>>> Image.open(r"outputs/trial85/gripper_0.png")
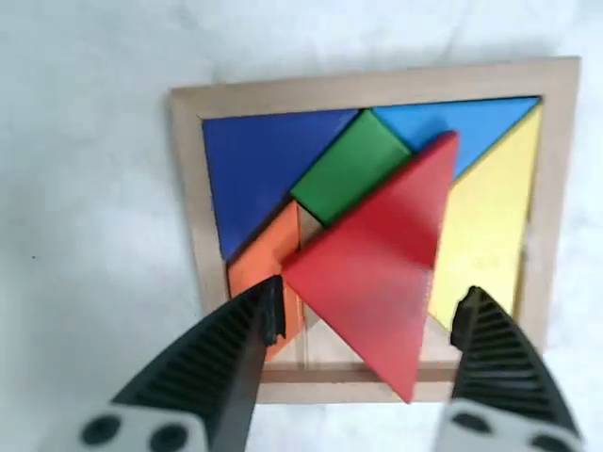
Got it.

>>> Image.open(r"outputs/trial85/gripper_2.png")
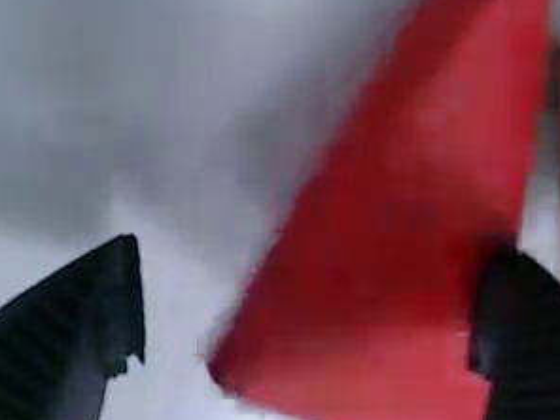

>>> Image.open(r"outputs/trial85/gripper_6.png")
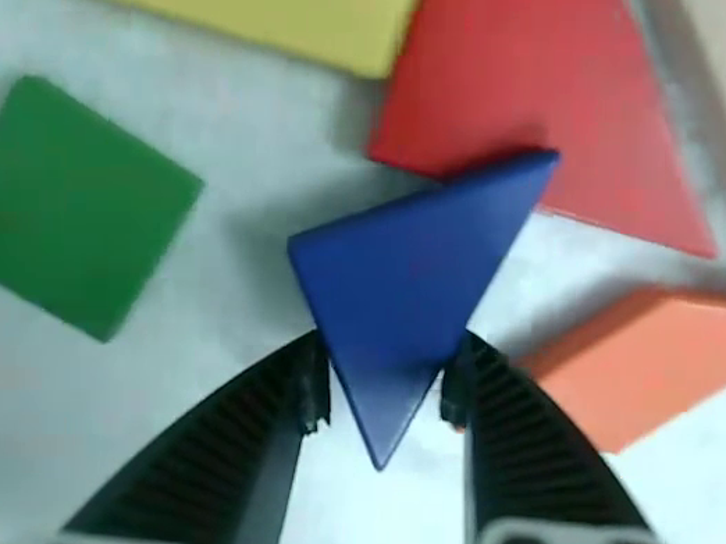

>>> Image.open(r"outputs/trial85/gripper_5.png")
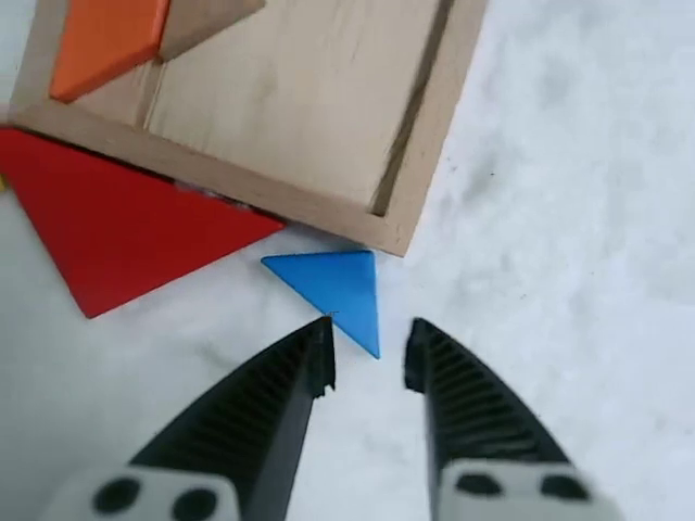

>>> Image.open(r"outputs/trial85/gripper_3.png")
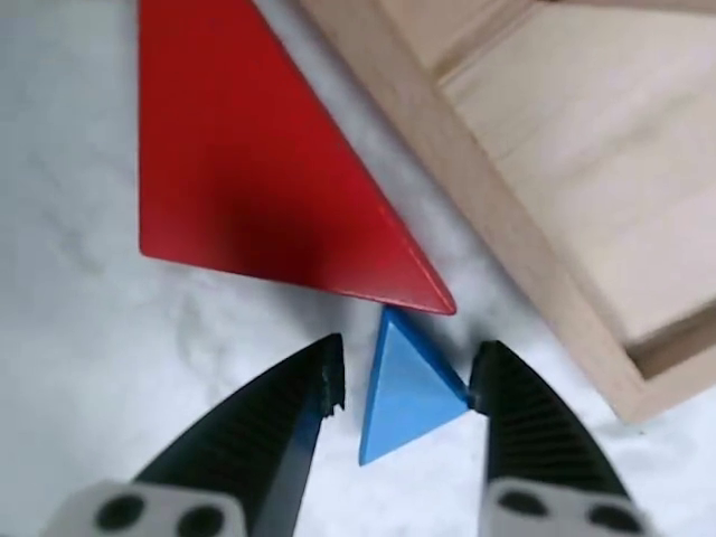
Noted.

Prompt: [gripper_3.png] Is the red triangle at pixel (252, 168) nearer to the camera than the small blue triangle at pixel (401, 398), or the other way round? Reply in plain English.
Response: Between the small blue triangle at pixel (401, 398) and the red triangle at pixel (252, 168), the one that comes first in depth is the red triangle.

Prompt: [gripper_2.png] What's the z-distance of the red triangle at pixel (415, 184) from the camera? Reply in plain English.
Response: The camera depth at the red triangle at pixel (415, 184) is 11.5 cm.

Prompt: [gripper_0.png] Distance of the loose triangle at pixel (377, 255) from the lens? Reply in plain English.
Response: The image puts the loose triangle at pixel (377, 255) at a depth of 13.8 cm.

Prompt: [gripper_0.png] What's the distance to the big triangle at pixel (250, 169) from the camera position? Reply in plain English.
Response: In camera coordinates, the big triangle at pixel (250, 169) has a depth of 13.5 cm.

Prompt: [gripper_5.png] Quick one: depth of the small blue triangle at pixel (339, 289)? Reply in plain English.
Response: Along the camera's viewing axis, the small blue triangle at pixel (339, 289) is 15.2 cm out.

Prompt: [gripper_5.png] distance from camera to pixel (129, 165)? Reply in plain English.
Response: Relative to the camera, pixel (129, 165) sits at a depth of 14.6 cm.

